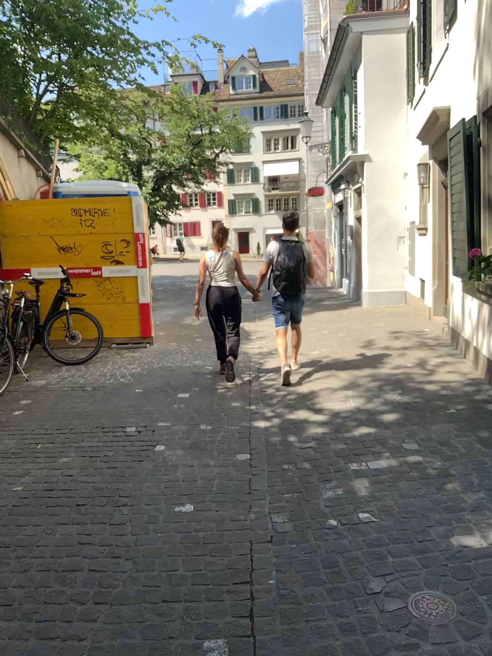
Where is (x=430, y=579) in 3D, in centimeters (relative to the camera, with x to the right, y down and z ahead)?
(76, 105, 228)

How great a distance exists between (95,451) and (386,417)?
2212mm

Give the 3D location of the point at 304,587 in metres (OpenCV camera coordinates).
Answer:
(0.24, 1.10, 2.31)

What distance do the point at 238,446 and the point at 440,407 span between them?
5.45 ft

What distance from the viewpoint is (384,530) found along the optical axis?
2680 millimetres

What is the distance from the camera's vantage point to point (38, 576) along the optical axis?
2.44 m

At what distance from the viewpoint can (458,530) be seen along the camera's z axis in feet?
8.58

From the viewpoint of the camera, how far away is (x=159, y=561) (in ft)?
8.35

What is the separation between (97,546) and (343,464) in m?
1.60

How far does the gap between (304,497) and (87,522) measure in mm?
1191

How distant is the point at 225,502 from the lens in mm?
3111

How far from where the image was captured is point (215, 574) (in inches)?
96.1

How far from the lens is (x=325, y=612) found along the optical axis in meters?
2.15

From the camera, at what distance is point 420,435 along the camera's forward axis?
3.83 metres

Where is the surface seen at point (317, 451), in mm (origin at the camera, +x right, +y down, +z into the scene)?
(485, 857, 3771)

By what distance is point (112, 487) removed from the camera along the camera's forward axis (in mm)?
3322
